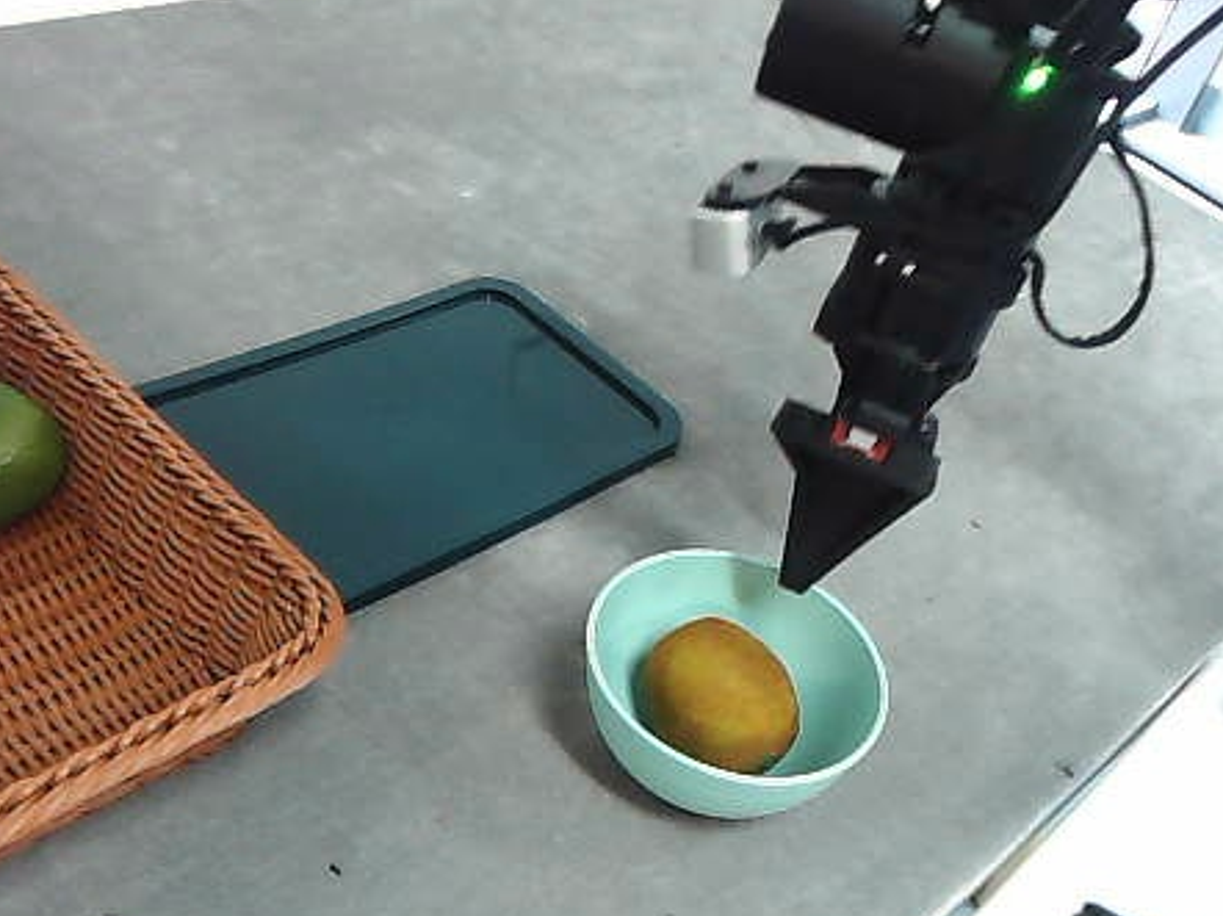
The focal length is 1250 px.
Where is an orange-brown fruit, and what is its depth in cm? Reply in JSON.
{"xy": [723, 693], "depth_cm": 48.3}
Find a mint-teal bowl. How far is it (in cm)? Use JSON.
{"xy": [629, 704], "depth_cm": 51.3}
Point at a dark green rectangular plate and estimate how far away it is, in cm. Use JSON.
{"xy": [408, 424], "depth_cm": 61.4}
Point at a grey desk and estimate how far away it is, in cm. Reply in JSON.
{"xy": [452, 895], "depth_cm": 44.7}
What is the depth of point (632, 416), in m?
0.66
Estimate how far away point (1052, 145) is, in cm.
40.6
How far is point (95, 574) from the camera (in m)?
0.50
